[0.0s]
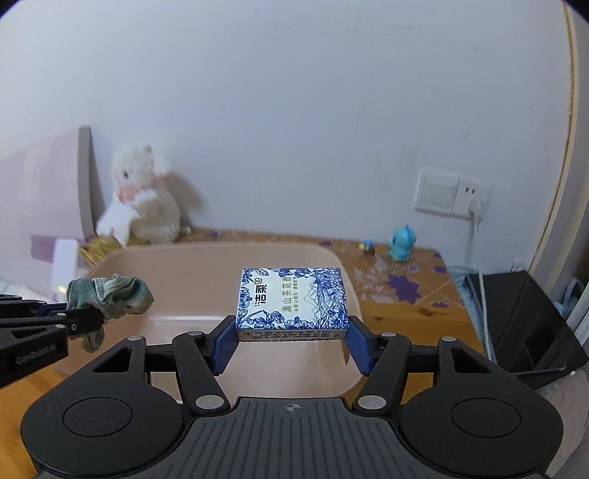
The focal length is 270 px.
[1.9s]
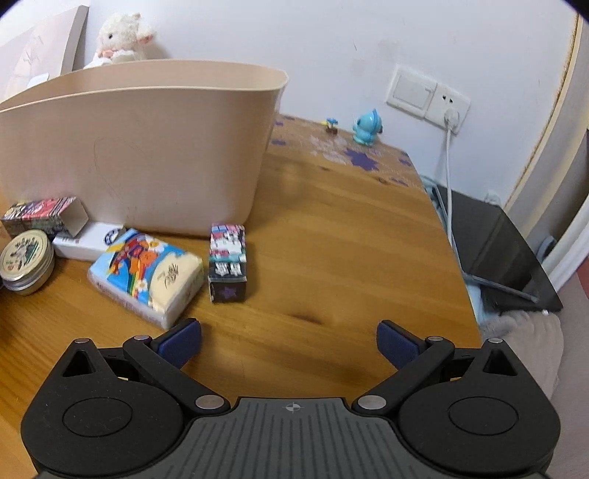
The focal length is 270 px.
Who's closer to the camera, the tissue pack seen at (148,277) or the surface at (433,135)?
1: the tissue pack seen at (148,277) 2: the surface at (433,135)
1: the tissue pack seen at (148,277)
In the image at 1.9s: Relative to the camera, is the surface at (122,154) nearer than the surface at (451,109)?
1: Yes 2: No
1: Yes
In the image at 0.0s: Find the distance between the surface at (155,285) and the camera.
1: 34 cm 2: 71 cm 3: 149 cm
1: 34 cm
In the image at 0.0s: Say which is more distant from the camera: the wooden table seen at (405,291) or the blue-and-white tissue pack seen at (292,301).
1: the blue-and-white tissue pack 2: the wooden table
2: the wooden table
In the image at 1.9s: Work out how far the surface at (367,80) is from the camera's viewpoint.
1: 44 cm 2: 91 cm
1: 44 cm
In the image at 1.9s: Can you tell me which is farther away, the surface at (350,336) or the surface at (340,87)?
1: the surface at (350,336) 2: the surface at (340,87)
2: the surface at (340,87)
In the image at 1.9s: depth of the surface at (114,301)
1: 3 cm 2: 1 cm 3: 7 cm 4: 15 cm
4: 15 cm
